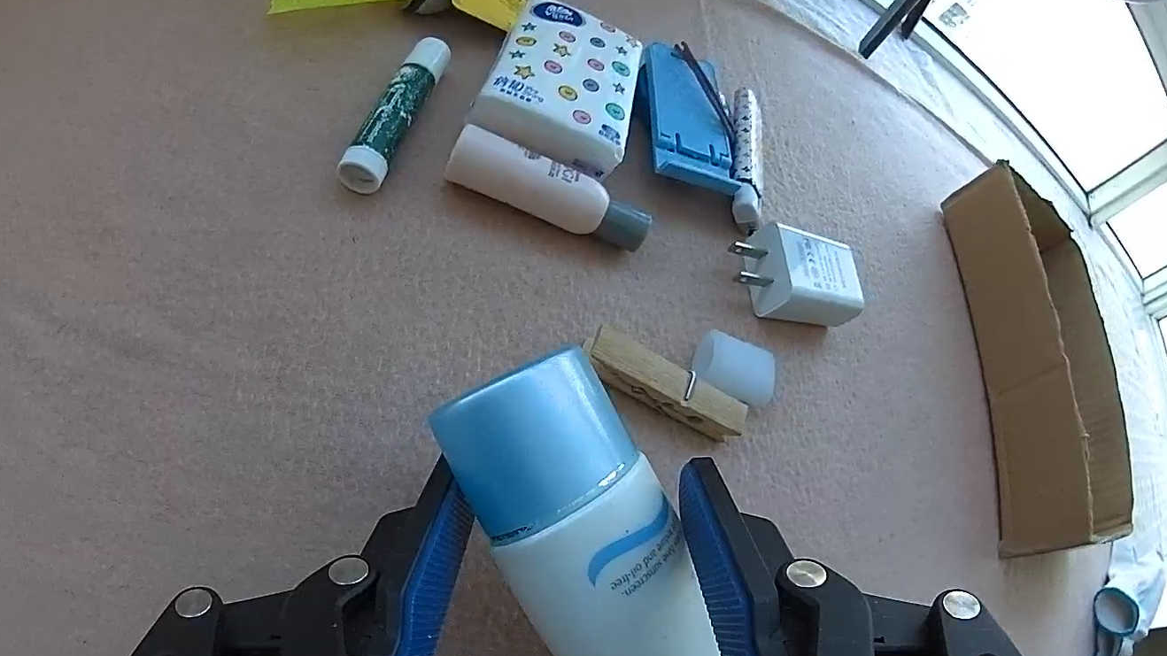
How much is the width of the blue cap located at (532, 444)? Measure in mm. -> 34 millimetres
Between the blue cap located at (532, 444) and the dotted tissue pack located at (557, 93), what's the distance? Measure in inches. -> 5.0 inches
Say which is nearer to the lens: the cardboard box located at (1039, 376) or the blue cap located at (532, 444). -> the blue cap
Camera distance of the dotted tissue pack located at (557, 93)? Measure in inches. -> 6.8 inches
